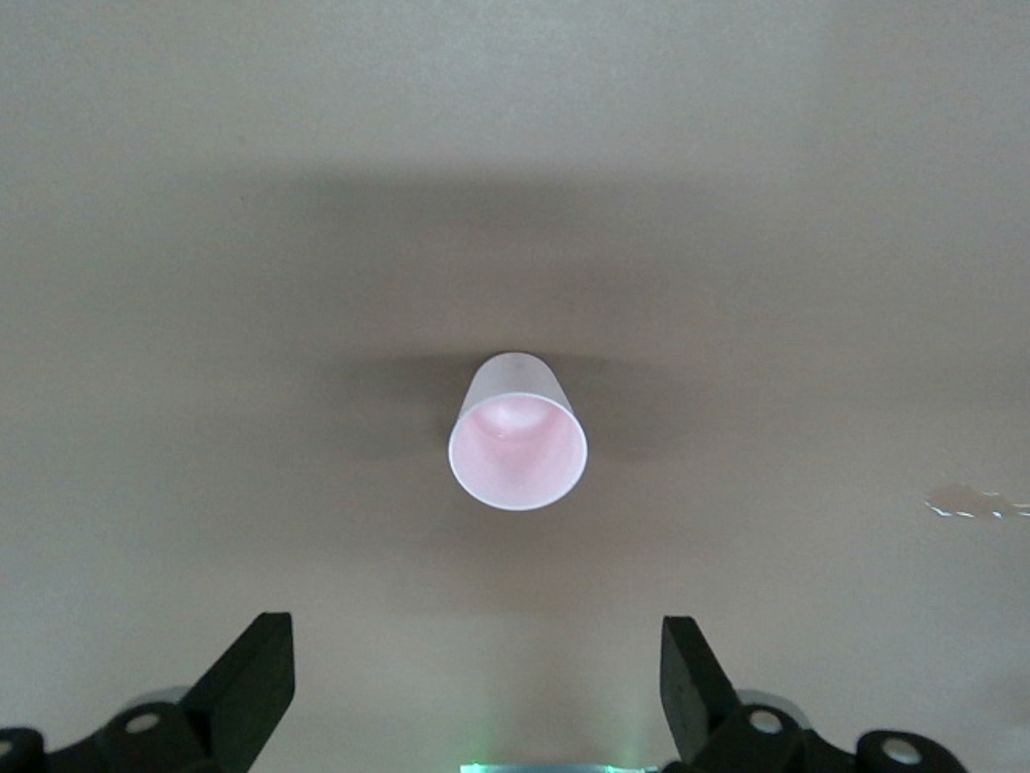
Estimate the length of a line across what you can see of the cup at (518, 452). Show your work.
Physical span: about 9.1 cm
Edge pixels: (478, 370), (544, 504)
Span in pixels = sqrt((544 - 478)^2 + (504 - 370)^2) = 149 px
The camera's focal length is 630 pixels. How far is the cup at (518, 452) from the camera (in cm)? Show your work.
Distance = focal length * physical span / span in pixels = 630 * 9.1 / 149 = 38.5 cm
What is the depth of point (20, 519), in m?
0.451
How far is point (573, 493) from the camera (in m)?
0.461
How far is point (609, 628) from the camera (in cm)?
52.5
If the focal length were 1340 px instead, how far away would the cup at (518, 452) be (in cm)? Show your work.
Distance = focal length * physical span / span in pixels = 1340 * 9.1 / 149 = 81.8 cm
